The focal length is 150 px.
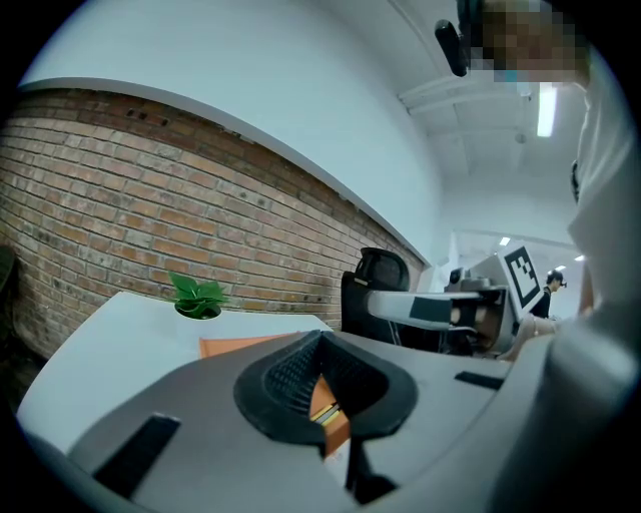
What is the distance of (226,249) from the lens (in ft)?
1.918

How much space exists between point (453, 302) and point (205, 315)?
1.320 ft

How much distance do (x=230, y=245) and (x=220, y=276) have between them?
0.454 feet

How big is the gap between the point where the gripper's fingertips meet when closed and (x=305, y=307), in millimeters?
822

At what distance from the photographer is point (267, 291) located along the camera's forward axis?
0.726 m

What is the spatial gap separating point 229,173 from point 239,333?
0.615 m

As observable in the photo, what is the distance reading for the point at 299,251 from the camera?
808 mm

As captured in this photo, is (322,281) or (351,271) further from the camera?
(351,271)

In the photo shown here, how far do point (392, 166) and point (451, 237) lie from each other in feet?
6.119

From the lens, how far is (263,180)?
62.8 centimetres

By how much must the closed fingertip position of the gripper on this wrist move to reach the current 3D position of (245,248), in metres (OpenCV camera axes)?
(-0.346, -0.088, 0.524)

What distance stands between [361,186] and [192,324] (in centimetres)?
94.7

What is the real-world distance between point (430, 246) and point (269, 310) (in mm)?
2228

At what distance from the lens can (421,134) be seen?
1.382 m

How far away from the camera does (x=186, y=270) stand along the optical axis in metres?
0.493

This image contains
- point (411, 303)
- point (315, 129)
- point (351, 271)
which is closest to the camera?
point (411, 303)

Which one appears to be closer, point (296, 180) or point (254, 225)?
point (254, 225)

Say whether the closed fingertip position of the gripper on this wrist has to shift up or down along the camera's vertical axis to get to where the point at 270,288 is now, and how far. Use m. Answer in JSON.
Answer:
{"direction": "down", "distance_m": 0.105}

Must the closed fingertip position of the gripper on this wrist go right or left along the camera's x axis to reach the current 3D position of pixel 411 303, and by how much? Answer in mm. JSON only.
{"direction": "right", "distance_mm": 67}

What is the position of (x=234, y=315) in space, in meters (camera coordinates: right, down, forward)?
(-0.316, 0.213, 0.489)

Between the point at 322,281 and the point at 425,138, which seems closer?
the point at 322,281

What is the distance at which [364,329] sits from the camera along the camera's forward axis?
0.737 meters

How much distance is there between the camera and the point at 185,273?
19.34 inches

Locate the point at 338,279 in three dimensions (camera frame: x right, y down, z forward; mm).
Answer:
(112, 152, 1017)

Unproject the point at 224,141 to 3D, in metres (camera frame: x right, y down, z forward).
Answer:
(-0.413, -0.492, 0.488)

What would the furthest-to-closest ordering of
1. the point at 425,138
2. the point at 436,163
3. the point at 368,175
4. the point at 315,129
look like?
the point at 436,163, the point at 425,138, the point at 368,175, the point at 315,129

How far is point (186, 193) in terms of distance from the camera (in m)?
0.450
